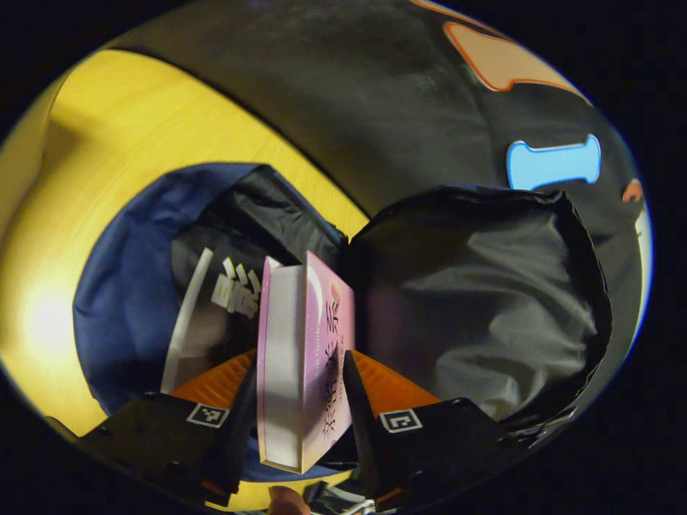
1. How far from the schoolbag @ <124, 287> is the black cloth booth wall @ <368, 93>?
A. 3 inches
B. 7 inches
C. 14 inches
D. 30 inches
C
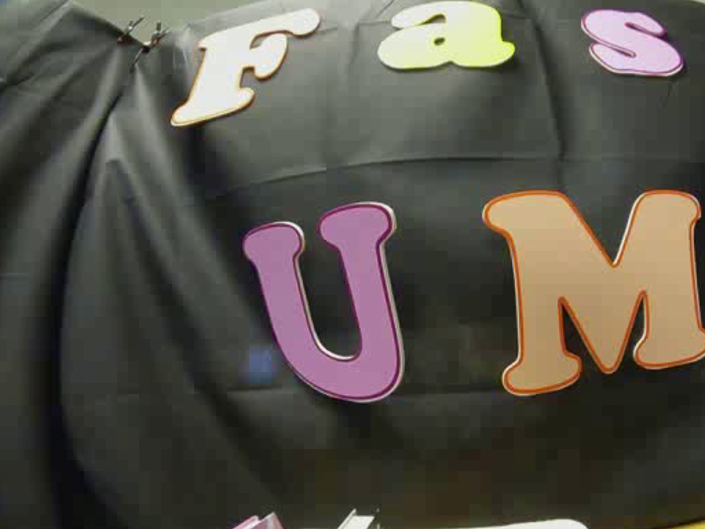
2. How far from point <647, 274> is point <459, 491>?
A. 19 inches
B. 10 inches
A
